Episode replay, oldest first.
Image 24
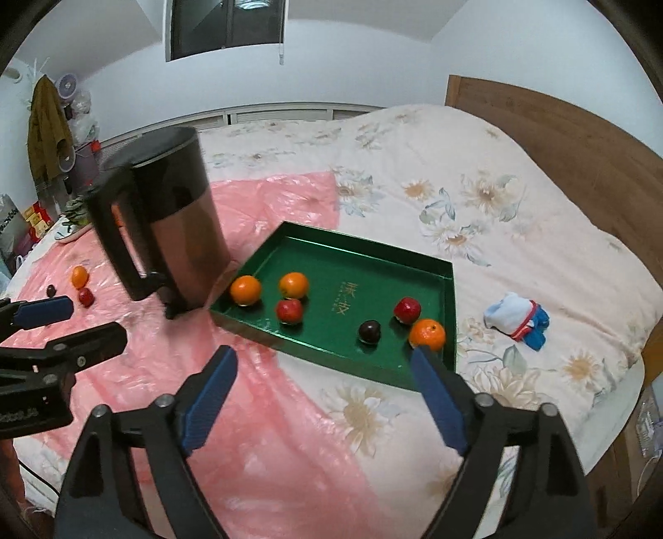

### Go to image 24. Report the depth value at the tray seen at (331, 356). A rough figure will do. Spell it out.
Twenty-six centimetres

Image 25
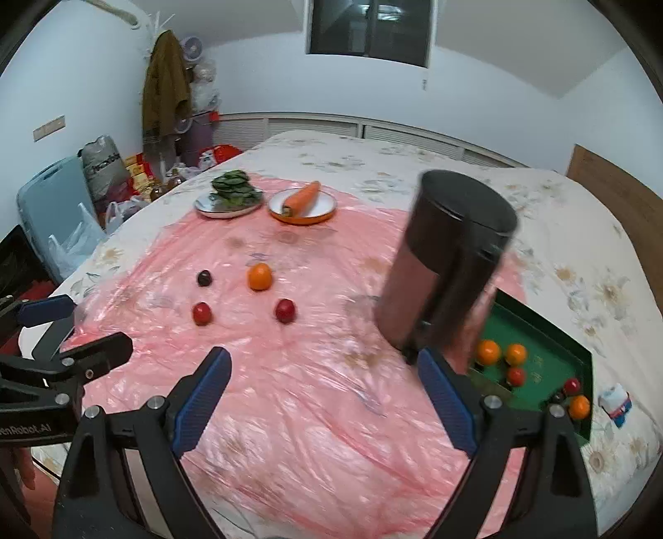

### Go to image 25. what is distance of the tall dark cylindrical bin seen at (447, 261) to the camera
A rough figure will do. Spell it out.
Twenty-four centimetres

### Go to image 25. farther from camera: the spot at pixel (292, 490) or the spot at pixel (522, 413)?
The spot at pixel (292, 490)

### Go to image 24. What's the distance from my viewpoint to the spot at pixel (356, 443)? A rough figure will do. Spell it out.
Twenty centimetres

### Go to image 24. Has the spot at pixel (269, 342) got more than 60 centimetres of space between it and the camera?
Nope

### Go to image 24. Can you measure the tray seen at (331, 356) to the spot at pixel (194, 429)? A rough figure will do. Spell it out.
Twenty centimetres

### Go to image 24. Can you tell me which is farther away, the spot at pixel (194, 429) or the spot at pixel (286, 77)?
The spot at pixel (286, 77)

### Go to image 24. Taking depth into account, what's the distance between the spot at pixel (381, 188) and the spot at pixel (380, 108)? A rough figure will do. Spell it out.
One hundred sixty centimetres

